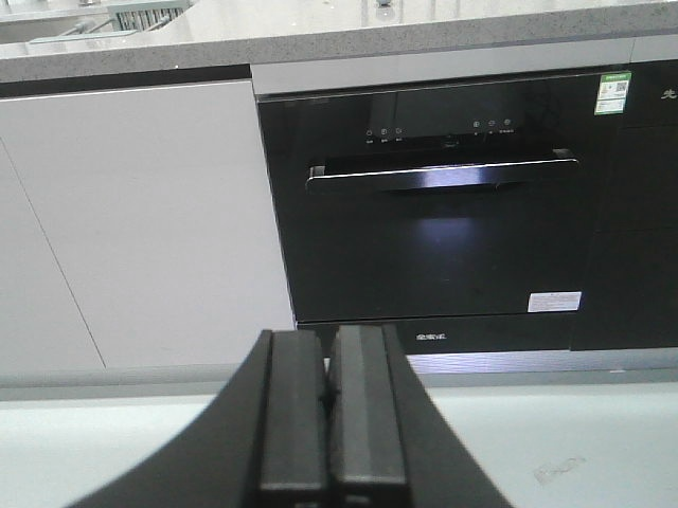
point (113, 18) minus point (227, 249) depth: 227 mm
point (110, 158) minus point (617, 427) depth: -165 mm
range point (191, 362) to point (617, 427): 913 mm
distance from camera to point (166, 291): 1081 mm
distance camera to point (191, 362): 1191 mm
